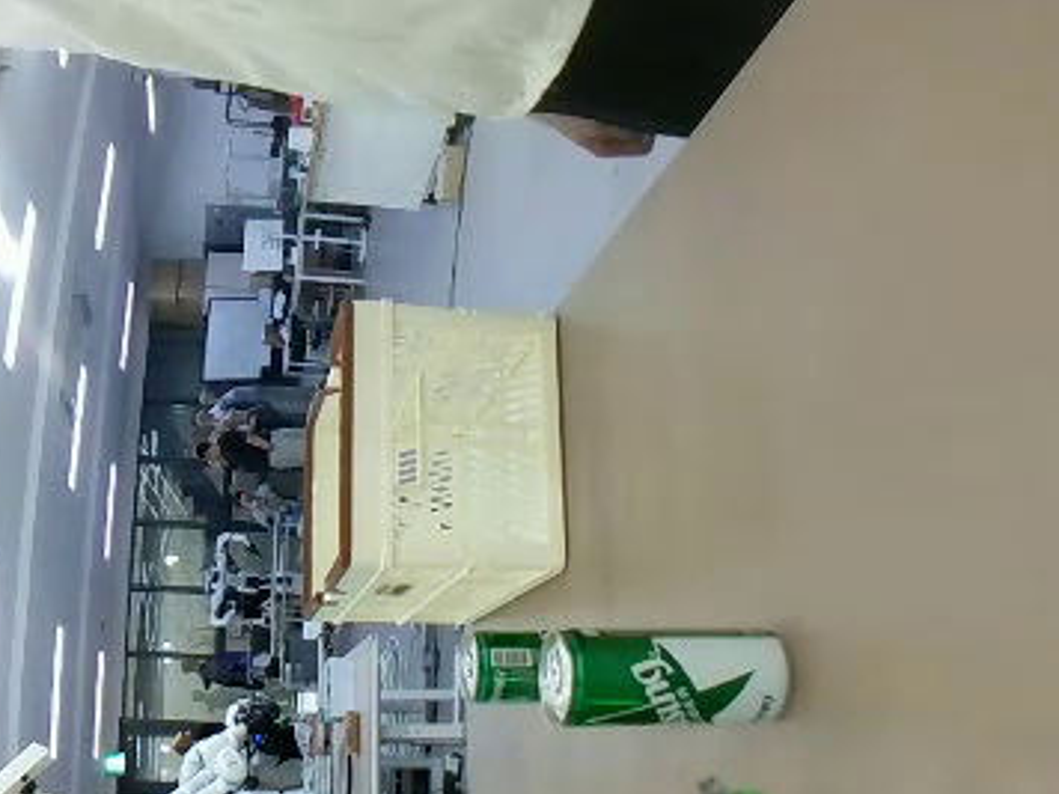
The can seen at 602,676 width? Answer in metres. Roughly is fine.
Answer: roughly 0.05 m
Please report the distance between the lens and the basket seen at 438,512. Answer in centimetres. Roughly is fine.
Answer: roughly 94 cm
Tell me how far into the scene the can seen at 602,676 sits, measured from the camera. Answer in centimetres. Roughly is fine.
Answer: roughly 56 cm
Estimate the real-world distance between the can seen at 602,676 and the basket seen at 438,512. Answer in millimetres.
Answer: roughly 405 mm
